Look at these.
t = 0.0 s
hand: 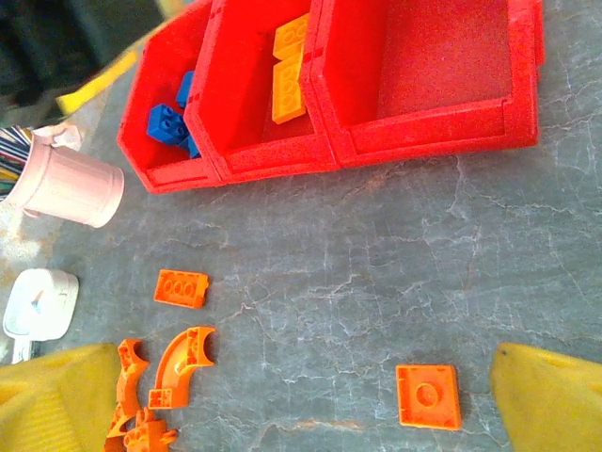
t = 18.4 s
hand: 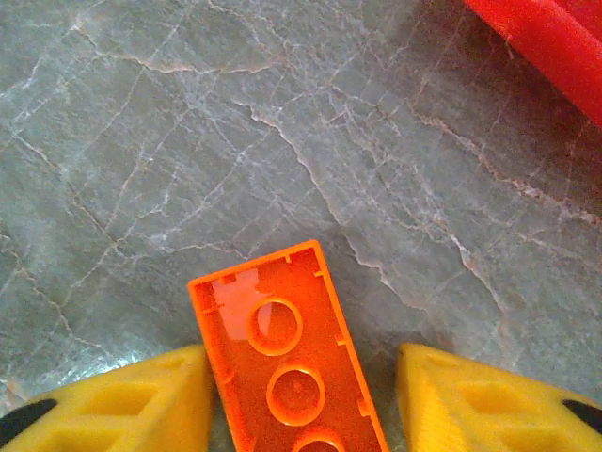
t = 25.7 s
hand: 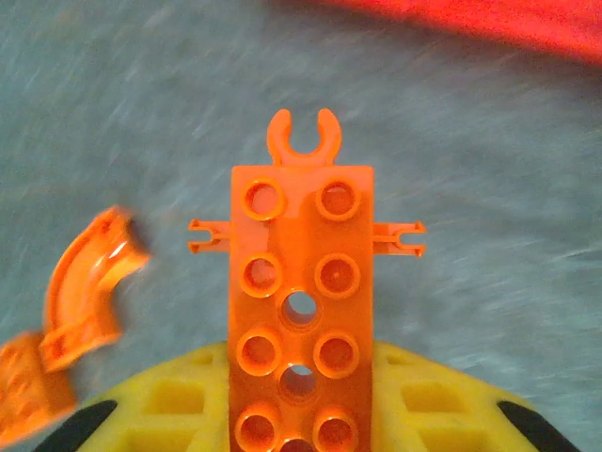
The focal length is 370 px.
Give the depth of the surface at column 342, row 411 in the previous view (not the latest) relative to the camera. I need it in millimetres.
Close to 89 mm.
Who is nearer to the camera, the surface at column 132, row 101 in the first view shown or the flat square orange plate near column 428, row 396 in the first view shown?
Should be the flat square orange plate near column 428, row 396 in the first view shown.
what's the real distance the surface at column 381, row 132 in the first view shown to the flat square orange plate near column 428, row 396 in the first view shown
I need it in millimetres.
Straight line: 160 mm.
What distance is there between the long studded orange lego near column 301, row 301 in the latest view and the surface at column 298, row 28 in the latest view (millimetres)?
The distance is about 168 mm.
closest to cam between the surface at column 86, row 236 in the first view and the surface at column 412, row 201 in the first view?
The surface at column 412, row 201 in the first view is in front.
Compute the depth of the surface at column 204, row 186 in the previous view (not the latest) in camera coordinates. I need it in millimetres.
The surface at column 204, row 186 in the previous view (not the latest) sits about 101 mm away.
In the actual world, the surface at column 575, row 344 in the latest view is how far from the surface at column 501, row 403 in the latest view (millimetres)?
It's about 142 mm.
